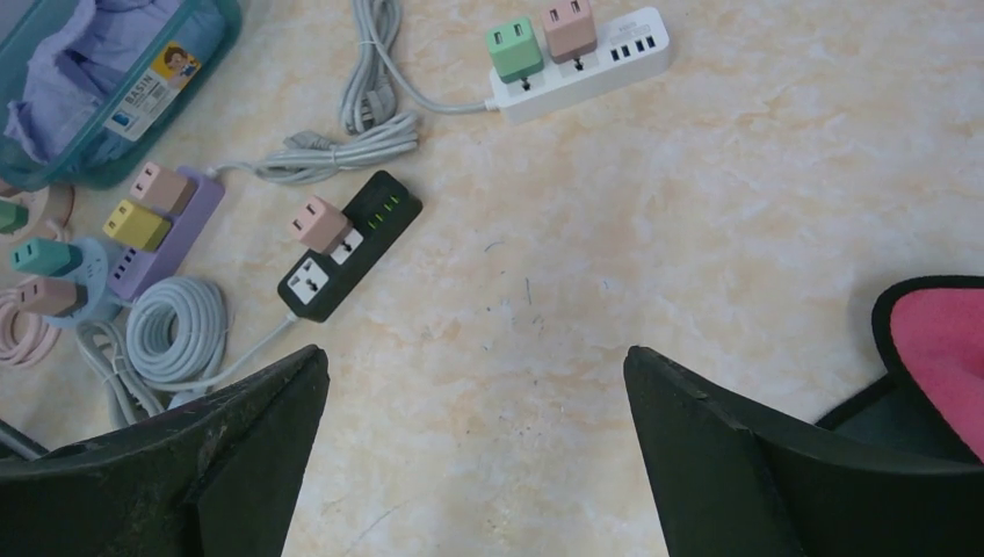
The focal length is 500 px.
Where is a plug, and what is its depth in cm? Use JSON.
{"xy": [565, 23], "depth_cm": 40.6}
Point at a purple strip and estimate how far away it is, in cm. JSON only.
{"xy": [145, 267], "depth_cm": 54.0}
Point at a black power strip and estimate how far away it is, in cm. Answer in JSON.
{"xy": [384, 208], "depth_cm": 47.1}
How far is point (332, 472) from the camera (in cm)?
45.5
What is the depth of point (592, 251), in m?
0.434
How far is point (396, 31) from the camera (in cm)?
55.1
